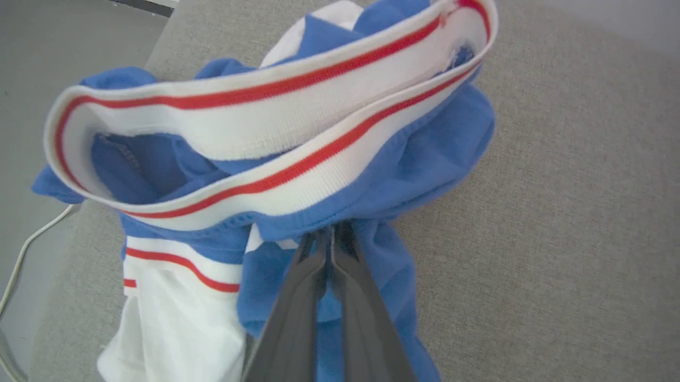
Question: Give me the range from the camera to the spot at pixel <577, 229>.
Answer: 0.165 meters

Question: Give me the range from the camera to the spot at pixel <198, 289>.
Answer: 0.150 meters

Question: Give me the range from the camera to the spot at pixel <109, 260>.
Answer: 0.173 meters

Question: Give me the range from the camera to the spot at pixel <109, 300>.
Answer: 0.168 meters

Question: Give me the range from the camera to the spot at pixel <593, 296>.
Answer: 0.158 meters

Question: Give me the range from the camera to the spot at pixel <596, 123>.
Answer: 0.183 meters

